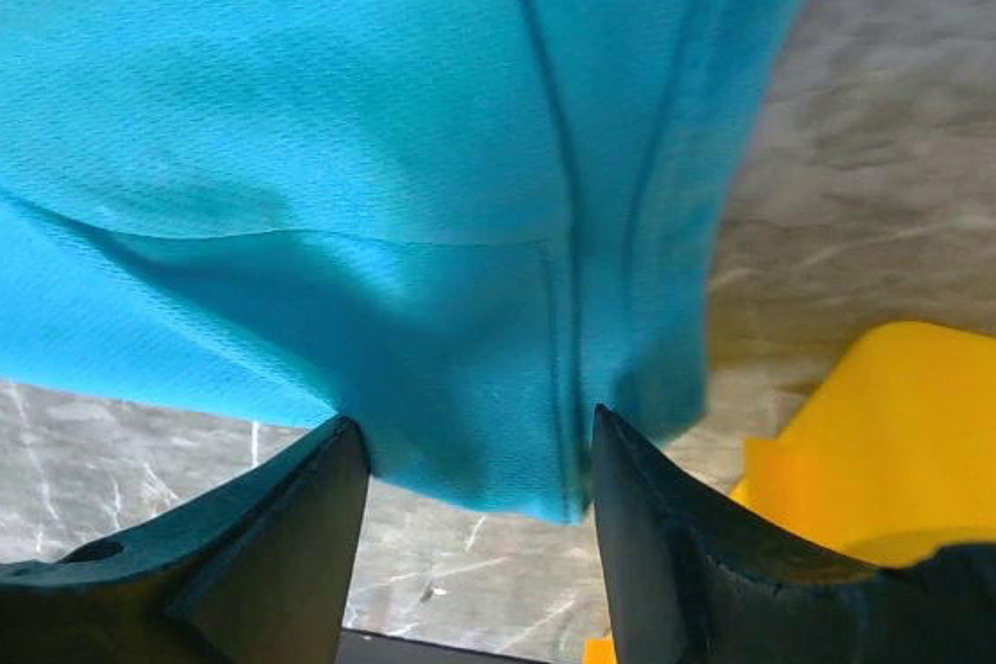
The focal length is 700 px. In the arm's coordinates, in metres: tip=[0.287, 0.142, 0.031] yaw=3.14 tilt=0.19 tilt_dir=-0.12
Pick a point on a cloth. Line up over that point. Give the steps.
Cloth: pixel (384, 170)
Going straight down, the gripper lands at: (484, 401)
Gap right in the picture ≈ -0.017 m
Gap up in the picture ≈ 0.054 m
Picture right, in the arm's axes = (cos(yaw), sin(yaw)) = (cos(3.14), sin(3.14)) = (-1.000, 0.002)
Picture up, in the arm's axes = (-sin(yaw), cos(yaw)) = (-0.002, -1.000)
Move = gap right * picture right + gap up * picture up = -0.017 * (-1.000, 0.002) + 0.054 * (-0.002, -1.000) = (0.017, -0.054) m
Target = tip + move = (0.287, 0.142) + (0.017, -0.054) = (0.304, 0.088) m
Length of the move = sqrt(0.017^2 + (-0.054)^2) = 0.057 m
Lined up to begin with (within 0.02 m)? 0.057 >= 0.02, so no
